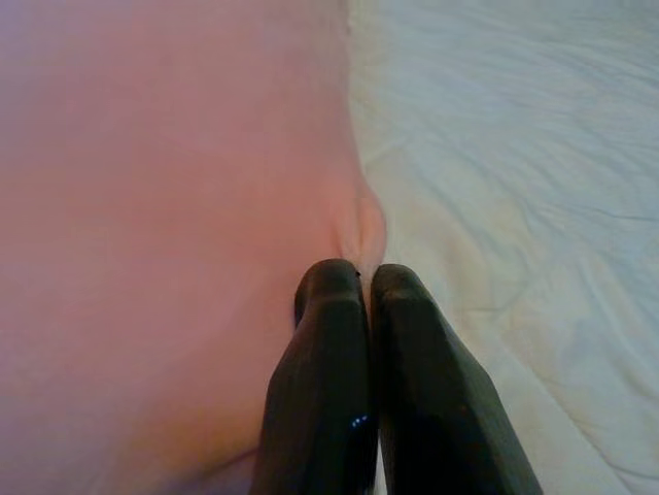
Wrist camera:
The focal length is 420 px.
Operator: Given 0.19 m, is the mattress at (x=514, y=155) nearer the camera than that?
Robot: nope
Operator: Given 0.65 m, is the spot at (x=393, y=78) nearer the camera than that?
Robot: yep
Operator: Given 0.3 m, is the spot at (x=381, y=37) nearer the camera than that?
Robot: nope
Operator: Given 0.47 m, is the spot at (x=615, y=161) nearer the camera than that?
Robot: yep
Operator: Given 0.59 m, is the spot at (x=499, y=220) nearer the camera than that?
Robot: yep
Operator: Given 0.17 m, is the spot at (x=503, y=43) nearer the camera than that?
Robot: nope
